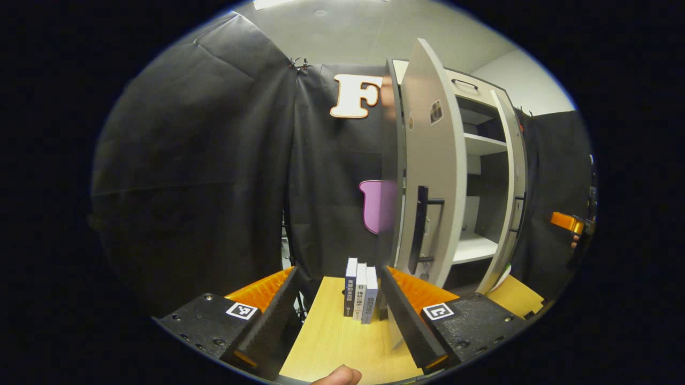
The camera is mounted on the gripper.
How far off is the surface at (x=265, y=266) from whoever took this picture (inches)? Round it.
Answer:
roughly 22 inches
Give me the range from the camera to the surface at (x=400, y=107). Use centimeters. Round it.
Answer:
roughly 39 centimeters
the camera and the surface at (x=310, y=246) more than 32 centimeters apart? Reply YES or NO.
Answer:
YES
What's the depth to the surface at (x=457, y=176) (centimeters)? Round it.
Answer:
roughly 17 centimeters
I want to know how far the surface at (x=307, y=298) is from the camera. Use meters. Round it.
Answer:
roughly 0.88 meters
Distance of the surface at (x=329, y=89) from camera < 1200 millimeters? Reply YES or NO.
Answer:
YES
